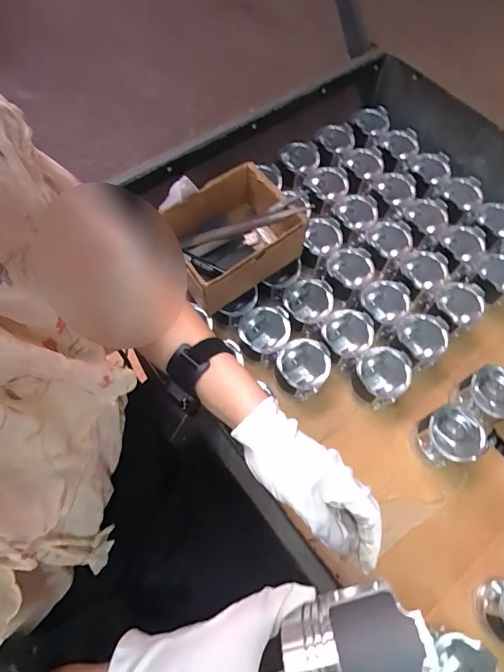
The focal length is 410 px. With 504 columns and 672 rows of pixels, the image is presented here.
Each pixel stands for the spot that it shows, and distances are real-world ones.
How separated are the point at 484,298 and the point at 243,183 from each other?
0.46 m

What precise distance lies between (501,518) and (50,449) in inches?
25.82

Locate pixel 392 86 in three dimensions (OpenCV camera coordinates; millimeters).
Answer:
(282, -500, 827)

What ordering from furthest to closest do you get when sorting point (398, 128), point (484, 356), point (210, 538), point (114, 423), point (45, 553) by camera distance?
point (398, 128)
point (484, 356)
point (210, 538)
point (114, 423)
point (45, 553)

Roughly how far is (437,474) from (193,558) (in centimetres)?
40.4

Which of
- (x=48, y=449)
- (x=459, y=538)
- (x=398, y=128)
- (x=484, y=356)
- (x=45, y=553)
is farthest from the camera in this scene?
(x=398, y=128)

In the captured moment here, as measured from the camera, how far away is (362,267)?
73.0cm

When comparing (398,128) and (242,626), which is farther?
(398,128)

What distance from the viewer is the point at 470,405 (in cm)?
64.1

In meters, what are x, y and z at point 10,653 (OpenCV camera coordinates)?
(-0.149, 0.196, 0.256)

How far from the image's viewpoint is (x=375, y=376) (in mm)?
683

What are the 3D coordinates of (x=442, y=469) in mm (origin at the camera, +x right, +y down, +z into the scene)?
(301, 211, 645)

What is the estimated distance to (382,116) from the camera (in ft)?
2.87

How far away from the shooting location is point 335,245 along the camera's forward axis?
0.74m

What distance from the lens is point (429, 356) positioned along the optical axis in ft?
2.18

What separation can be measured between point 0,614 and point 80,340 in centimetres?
16.7

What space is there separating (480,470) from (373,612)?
0.47m

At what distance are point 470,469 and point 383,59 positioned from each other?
2.496 ft

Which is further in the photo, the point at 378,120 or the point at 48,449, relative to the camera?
the point at 378,120

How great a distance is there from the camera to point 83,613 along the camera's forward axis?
42.1 centimetres

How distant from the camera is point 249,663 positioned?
25.4cm

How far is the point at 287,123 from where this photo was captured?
0.79m

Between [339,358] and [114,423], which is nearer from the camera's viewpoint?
[114,423]
